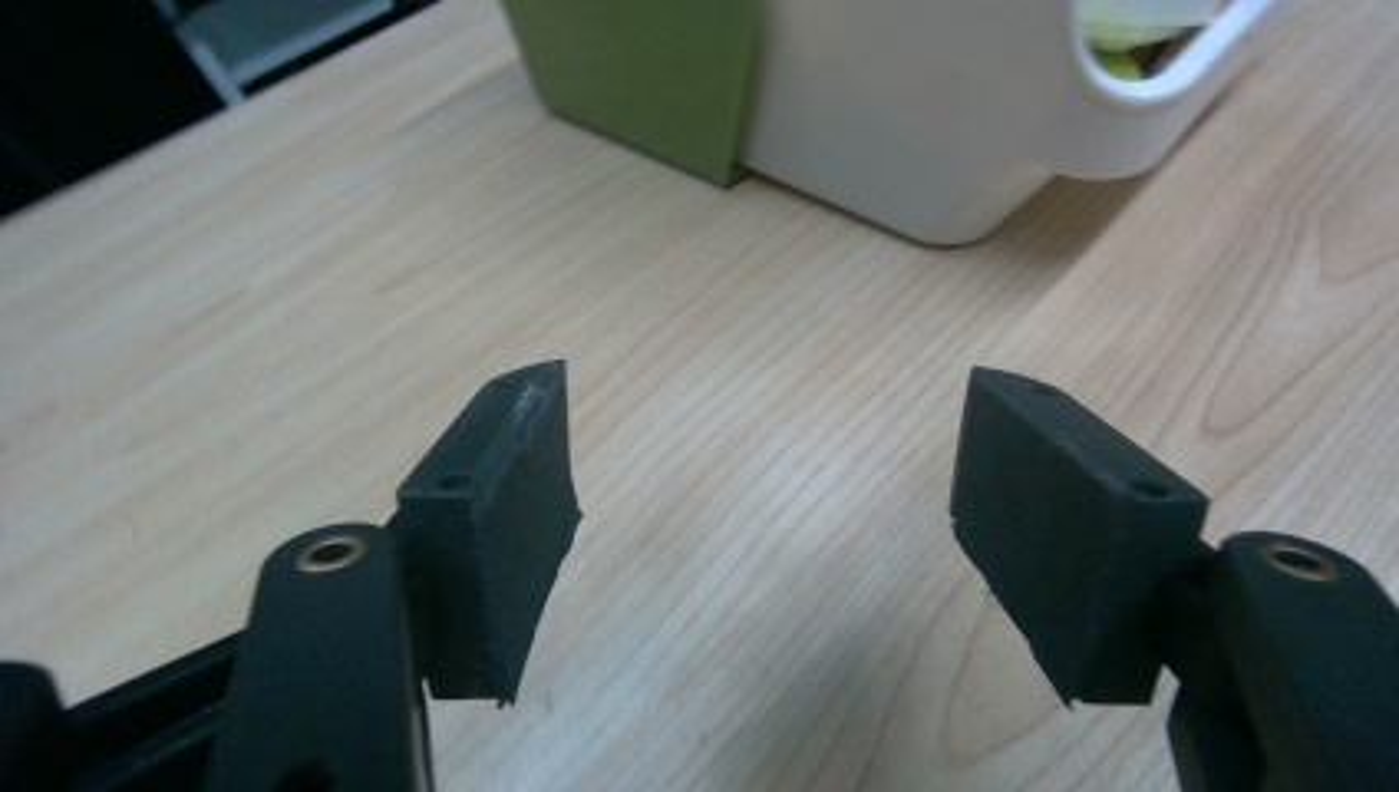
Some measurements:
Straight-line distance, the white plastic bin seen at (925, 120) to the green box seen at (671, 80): 8.9 cm.
